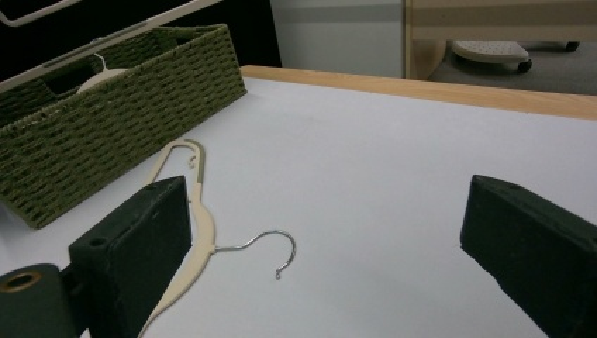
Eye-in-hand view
Prompt: Of point column 127, row 164 and point column 500, row 28, which has the smaller depth?
Response: Point column 127, row 164.

Prompt: Tell me how much more distant point column 563, row 35 is than point column 59, row 90.
Response: 0.529 metres.

Prompt: Give the 3D distance separating point column 520, row 218 and point column 500, row 28.
Response: 1.454 metres.

